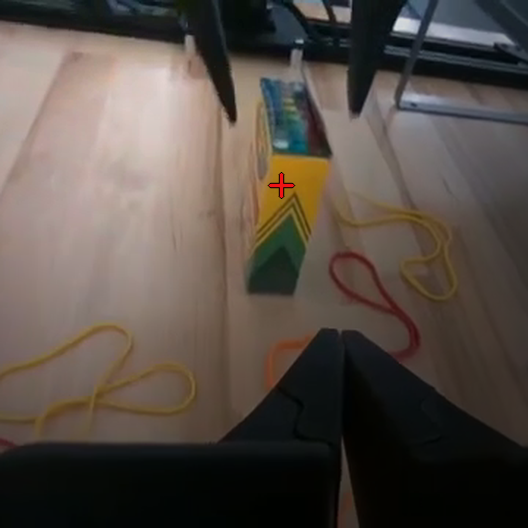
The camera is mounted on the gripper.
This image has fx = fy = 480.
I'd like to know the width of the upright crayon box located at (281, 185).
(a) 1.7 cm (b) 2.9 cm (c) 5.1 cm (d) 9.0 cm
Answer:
(b)
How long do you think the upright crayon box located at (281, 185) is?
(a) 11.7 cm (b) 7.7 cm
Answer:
(a)
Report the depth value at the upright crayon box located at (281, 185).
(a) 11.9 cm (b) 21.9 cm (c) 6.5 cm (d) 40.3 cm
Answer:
(b)
